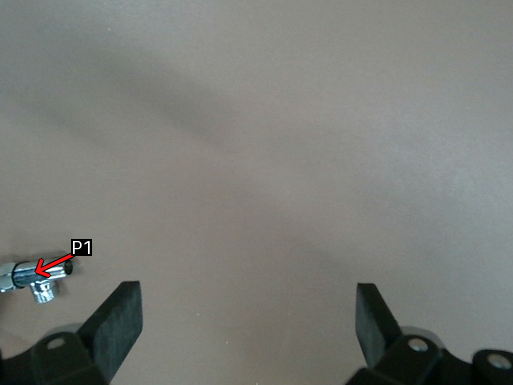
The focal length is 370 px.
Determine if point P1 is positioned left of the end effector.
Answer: Yes.
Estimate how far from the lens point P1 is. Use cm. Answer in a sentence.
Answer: Point P1 sits about 32 cm away.
